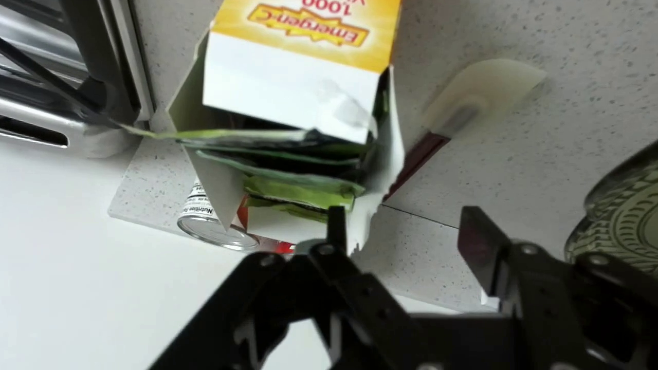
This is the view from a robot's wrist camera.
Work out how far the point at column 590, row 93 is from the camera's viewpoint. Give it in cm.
I'd say 25cm.
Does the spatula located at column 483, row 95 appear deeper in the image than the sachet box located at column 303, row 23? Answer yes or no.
yes
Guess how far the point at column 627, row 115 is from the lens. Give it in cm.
Estimated at 26cm.
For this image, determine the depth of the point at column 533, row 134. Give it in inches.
I'd estimate 12in.
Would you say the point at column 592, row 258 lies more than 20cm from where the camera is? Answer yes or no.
no
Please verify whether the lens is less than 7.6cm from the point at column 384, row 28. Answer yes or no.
no
